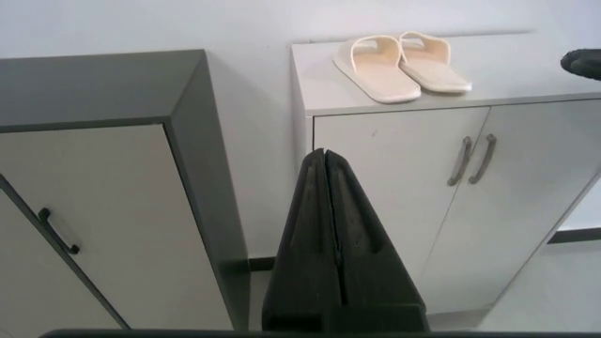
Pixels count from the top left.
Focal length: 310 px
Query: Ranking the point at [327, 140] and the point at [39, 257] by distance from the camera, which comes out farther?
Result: The point at [39, 257]
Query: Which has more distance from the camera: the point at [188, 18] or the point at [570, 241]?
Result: The point at [570, 241]
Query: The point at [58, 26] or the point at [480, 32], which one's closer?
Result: The point at [58, 26]
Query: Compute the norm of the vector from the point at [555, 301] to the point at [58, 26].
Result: 140.8 centimetres
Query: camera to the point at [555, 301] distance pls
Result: 92.8 centimetres
